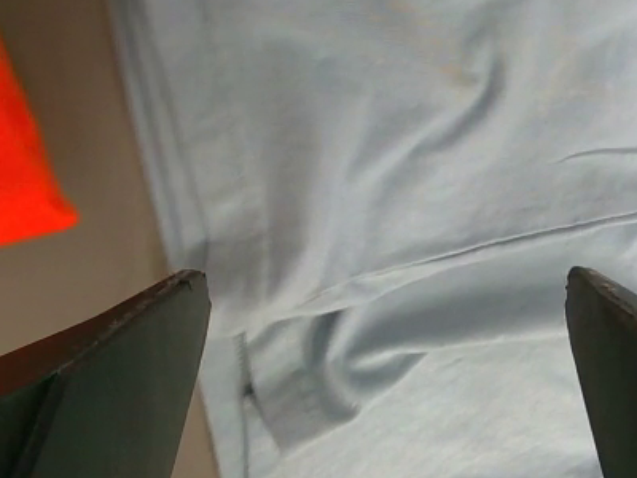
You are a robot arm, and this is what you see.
At what distance from the camera does pixel [621, 145] appear?
(A) 119mm (B) 251mm
(B)

I want to know how far pixel [497, 367] is from the camera.
(A) 292mm (B) 443mm
(A)

I'm trying to figure out if pixel [590, 48] or pixel [597, 472] is closer to the camera. Which?
(A) pixel [590, 48] (B) pixel [597, 472]
(A)

Report the depth value at pixel [505, 474].
(A) 818mm (B) 520mm (C) 331mm (D) 1287mm
(C)

Please tell me the depth of pixel [559, 126] as seen from the camera.
(A) 238mm (B) 113mm
(A)

